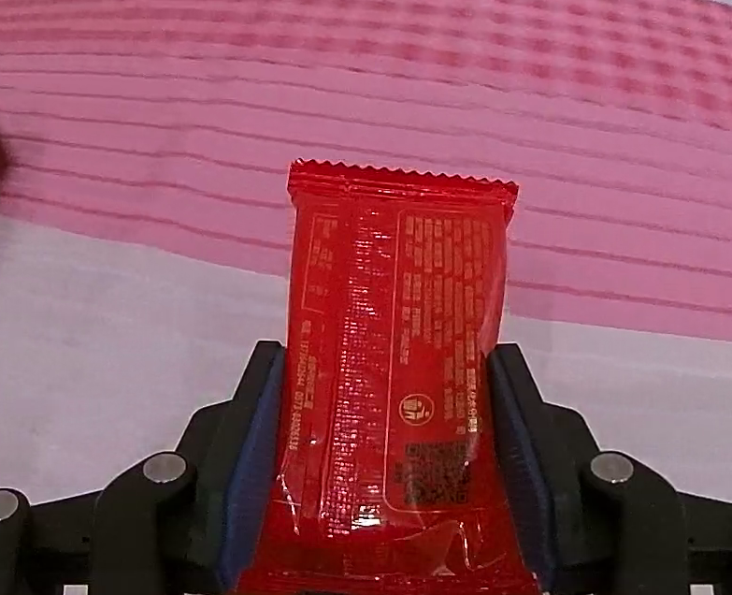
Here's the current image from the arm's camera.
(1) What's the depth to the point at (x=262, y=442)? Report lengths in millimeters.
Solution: It's about 97 millimeters away.
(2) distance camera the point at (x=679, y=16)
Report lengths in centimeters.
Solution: Close to 32.5 centimeters.
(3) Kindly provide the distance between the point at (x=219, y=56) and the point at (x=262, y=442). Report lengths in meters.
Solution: Somewhere around 0.283 meters.
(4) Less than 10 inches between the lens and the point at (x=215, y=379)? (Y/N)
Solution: Y
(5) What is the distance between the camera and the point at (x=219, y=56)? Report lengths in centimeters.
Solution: It's about 31.4 centimeters away.
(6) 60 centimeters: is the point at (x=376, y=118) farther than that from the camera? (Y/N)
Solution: N
